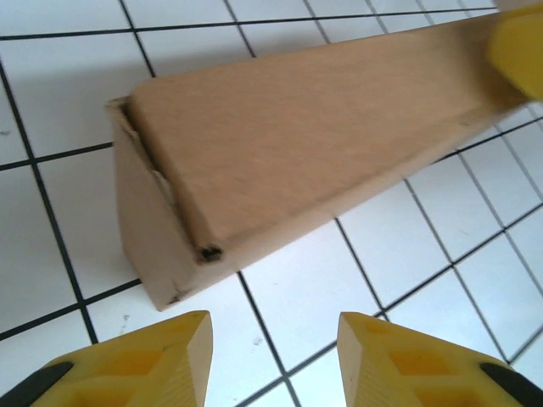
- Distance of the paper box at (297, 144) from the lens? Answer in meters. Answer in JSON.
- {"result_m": 0.102}
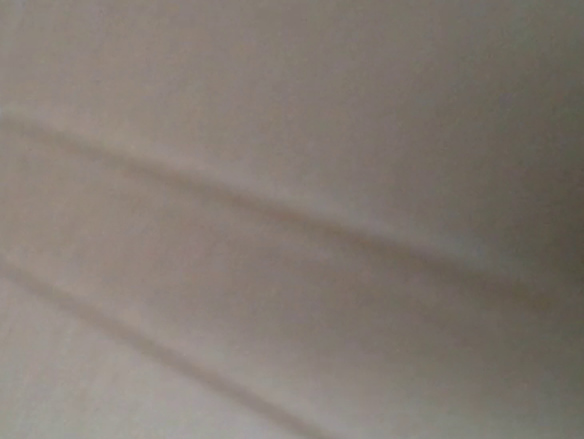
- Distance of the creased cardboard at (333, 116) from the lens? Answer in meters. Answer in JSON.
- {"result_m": 0.173}
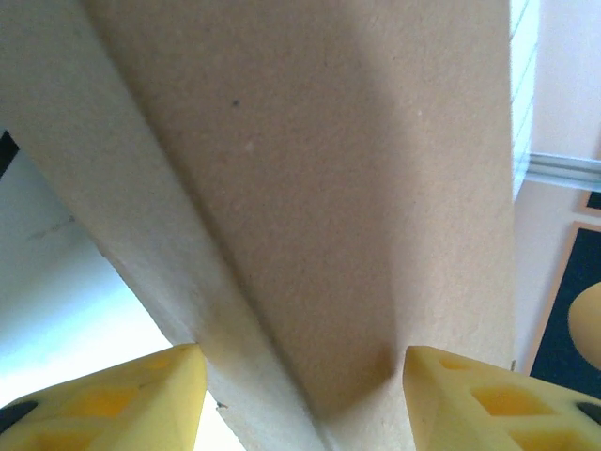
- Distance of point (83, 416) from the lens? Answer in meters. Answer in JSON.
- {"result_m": 0.061}
